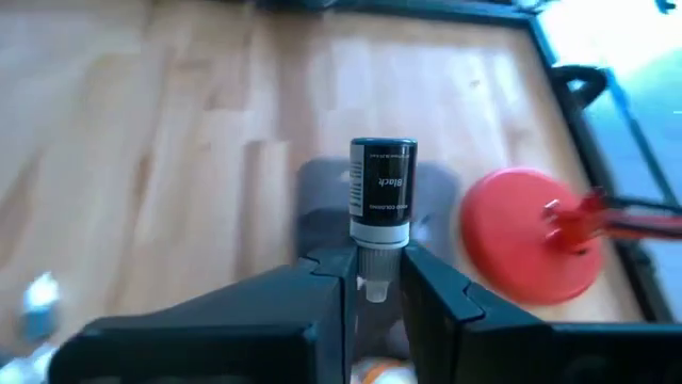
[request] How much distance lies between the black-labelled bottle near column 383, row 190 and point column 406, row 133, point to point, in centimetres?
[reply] 32.5 cm
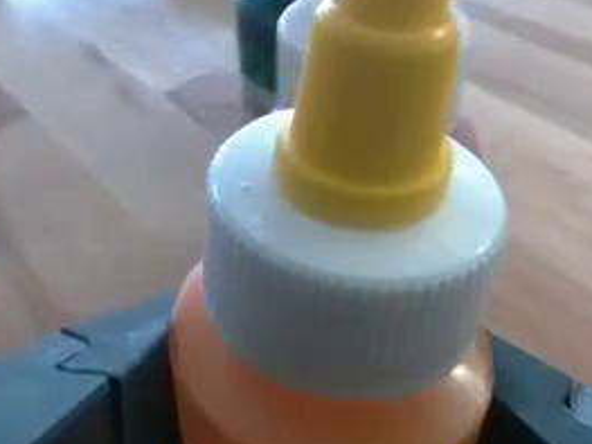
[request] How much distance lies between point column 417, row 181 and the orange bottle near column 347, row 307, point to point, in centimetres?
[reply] 1.3 cm
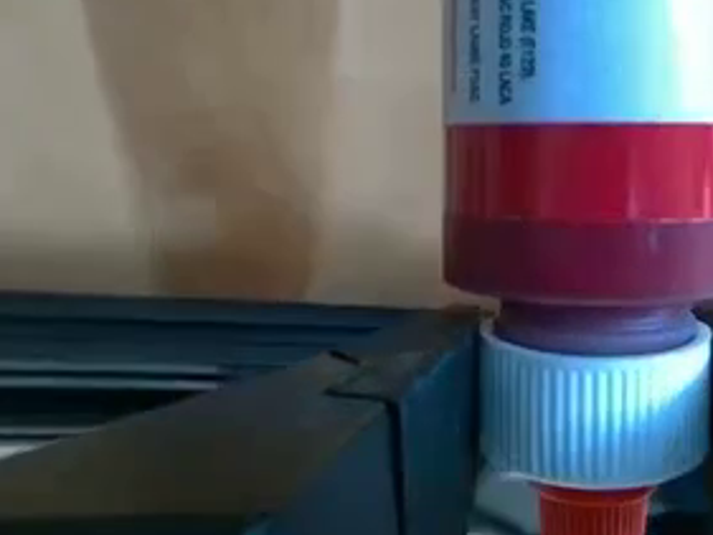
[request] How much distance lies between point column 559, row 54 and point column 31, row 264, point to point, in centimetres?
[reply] 19.4 cm
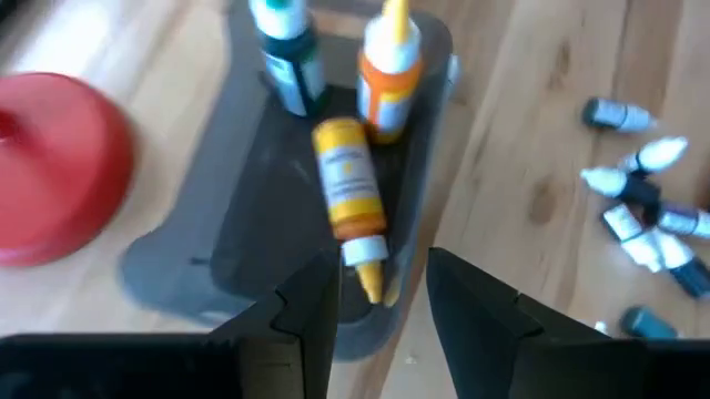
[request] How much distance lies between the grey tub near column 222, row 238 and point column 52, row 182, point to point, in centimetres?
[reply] 12.1 cm
